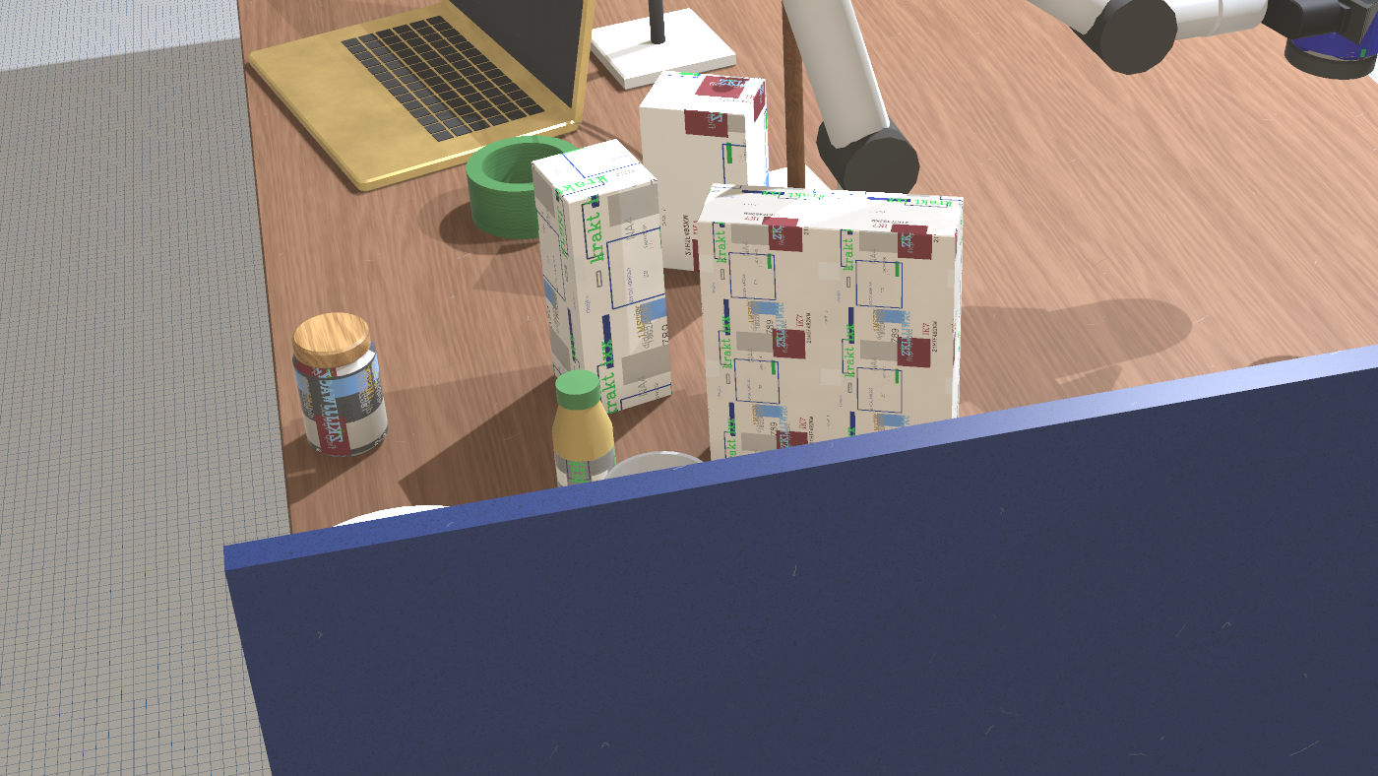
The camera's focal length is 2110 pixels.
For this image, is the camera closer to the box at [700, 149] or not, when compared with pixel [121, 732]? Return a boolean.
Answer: True
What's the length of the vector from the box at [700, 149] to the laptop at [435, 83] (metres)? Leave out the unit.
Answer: 0.46
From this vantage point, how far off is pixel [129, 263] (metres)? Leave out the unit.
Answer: 3.21
